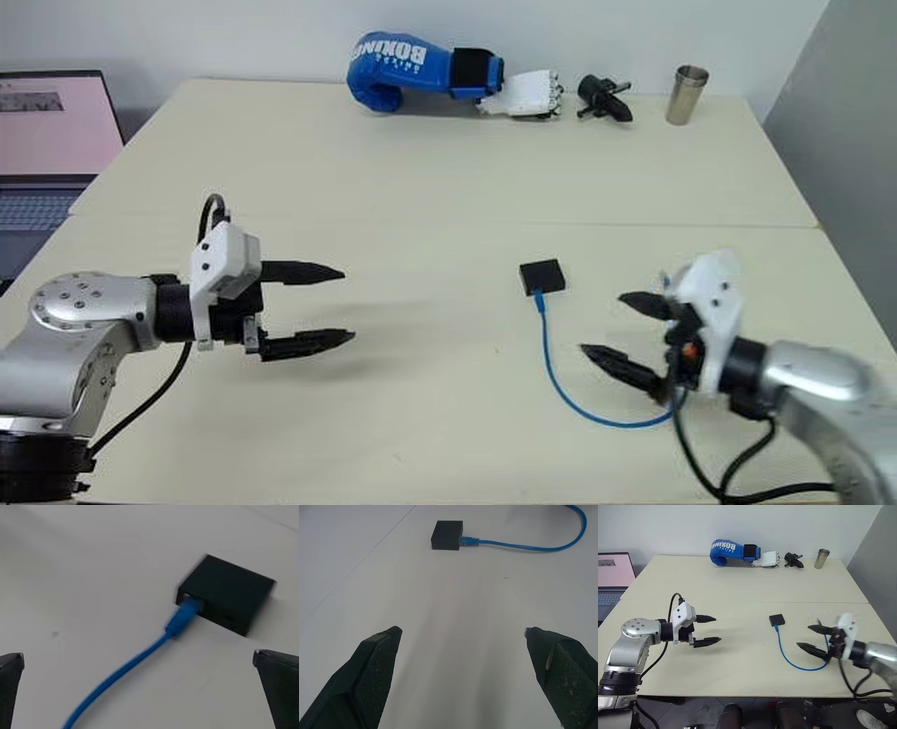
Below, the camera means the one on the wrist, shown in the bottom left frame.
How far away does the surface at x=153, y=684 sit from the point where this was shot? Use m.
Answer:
Roughly 0.196 m from the viewpoint.
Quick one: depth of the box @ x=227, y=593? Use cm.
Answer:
Maybe 22.5 cm.
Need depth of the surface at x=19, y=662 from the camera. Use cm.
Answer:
Estimated at 9.4 cm.
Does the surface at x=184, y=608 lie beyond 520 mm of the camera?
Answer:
No.
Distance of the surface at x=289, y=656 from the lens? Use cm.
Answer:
That's 9.9 cm.
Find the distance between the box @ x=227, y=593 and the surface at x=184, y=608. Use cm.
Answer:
Roughly 2.9 cm.
